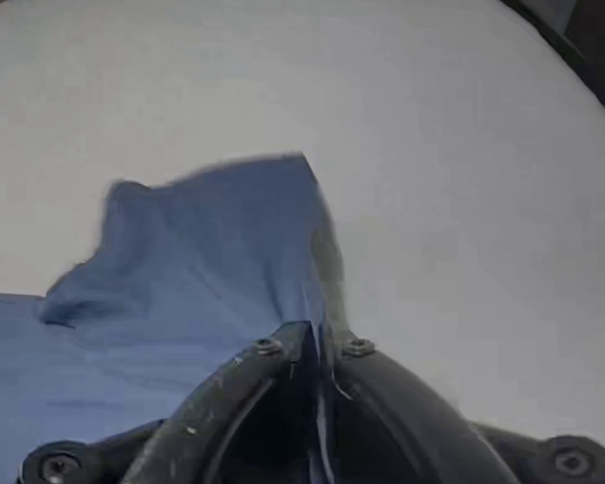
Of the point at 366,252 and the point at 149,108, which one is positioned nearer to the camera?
the point at 366,252

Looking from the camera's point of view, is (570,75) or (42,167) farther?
(570,75)

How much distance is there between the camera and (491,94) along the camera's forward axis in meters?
0.295

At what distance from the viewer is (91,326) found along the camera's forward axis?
0.566 ft

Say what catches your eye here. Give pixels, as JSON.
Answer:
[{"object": "fabric", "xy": [4, 357]}]

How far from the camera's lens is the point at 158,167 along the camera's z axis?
0.266m

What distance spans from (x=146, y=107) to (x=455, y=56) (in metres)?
0.342

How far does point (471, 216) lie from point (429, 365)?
4.35 inches

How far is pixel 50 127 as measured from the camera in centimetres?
30.6

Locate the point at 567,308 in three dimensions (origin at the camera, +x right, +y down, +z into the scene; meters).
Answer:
(0.177, 0.053, 0.190)

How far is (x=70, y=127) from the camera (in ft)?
0.991

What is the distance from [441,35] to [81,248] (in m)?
0.445

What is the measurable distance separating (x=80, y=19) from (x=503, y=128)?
702 millimetres

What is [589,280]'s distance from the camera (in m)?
0.197

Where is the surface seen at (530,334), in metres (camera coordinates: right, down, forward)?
(0.141, 0.064, 0.186)

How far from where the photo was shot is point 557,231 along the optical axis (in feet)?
0.714

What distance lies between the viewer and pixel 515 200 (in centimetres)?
23.3
